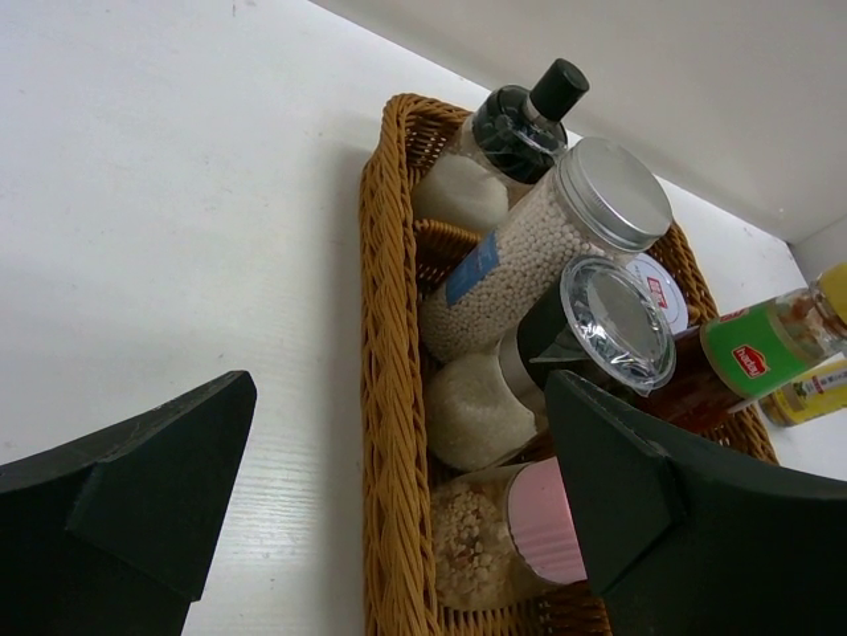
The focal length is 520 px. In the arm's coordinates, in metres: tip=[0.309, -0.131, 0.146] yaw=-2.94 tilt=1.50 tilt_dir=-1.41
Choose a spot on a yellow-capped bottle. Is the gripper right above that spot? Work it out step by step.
Yellow-capped bottle: at (761, 351)
Spot straight below the gripper: (268, 501)
Gap right in the picture ≈ 0.165 m
Gap up in the picture ≈ 0.046 m
Picture right, in the arm's axes = (cos(yaw), sin(yaw)) = (cos(-2.94), sin(-2.94)) = (-0.980, -0.200)
Picture up, in the arm's axes = (-sin(yaw), cos(yaw)) = (0.200, -0.980)
Move = gap right · picture right + gap up · picture up = 0.165 · (-0.980, -0.200) + 0.046 · (0.200, -0.980) = (-0.153, -0.078) m
New position = tip + move = (0.309, -0.131) + (-0.153, -0.078) = (0.156, -0.209) m
Length of the move = √((-0.153)² + (-0.078)²) = 0.172 m
Lined up (within 0.02 m)? 0.172 ≥ 0.02, so no
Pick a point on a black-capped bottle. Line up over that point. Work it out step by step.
Black-capped bottle: at (523, 119)
Spot straight below the gripper: (268, 501)
Gap right in the picture ≈ 0.080 m
Gap up in the picture ≈ 0.191 m
Picture right, in the arm's axes = (cos(yaw), sin(yaw)) = (cos(-2.94), sin(-2.94)) = (-0.980, -0.200)
Picture up, in the arm's axes = (-sin(yaw), cos(yaw)) = (0.200, -0.980)
Move = gap right · picture right + gap up · picture up = 0.080 · (-0.980, -0.200) + 0.191 · (0.200, -0.980) = (-0.040, -0.203) m
New position = tip + move = (0.309, -0.131) + (-0.040, -0.203) = (0.269, -0.334) m
Length of the move = √((-0.040)² + (-0.203)²) = 0.207 m
Lined up before moving (within 0.02 m)? 0.207 ≥ 0.02, so no
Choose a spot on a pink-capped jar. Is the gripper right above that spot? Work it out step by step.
Pink-capped jar: at (530, 524)
Spot straight below the gripper: (268, 501)
Gap right in the picture ≈ 0.077 m
Gap up in the picture ≈ -0.022 m
Picture right, in the arm's axes = (cos(yaw), sin(yaw)) = (cos(-2.94), sin(-2.94)) = (-0.980, -0.200)
Picture up, in the arm's axes = (-sin(yaw), cos(yaw)) = (0.200, -0.980)
Move = gap right · picture right + gap up · picture up = 0.077 · (-0.980, -0.200) + (-0.022) · (0.200, -0.980) = (-0.080, 0.006) m
New position = tip + move = (0.309, -0.131) + (-0.080, 0.006) = (0.229, -0.125) m
Length of the move = √((-0.080)² + 0.006²) = 0.080 m
Lined up (within 0.02 m)? 0.080 ≥ 0.02, so no
